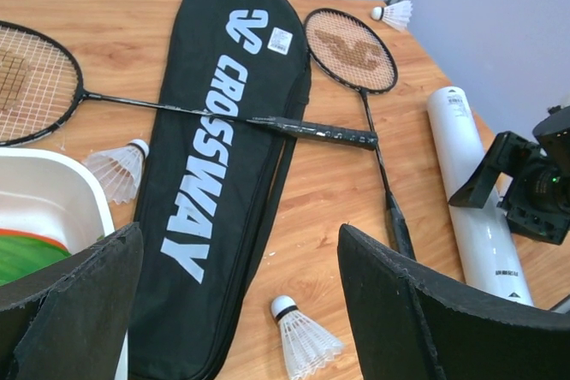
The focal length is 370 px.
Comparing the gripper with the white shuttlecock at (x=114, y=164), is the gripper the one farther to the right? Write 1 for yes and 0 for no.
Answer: 1
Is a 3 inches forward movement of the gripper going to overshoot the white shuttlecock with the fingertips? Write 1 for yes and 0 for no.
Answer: 0
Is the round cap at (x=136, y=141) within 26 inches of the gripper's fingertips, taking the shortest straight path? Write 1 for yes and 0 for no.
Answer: 1
